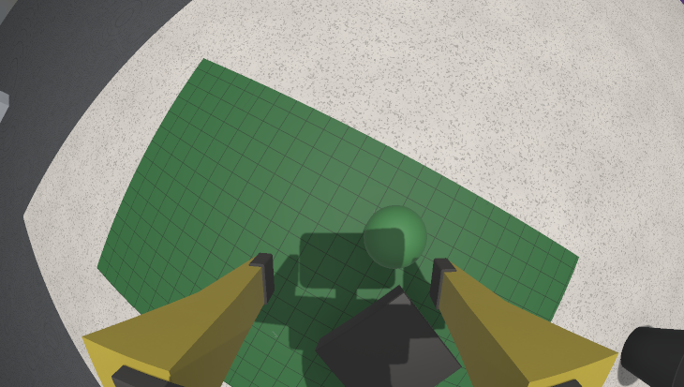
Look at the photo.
The box at 387,352 is at a depth of 7 inches.
Along the camera's viewing axis, the ball at 395,236 is 7 inches out.
Taking depth into account, the box at 387,352 and the ball at 395,236 are 3 inches apart.
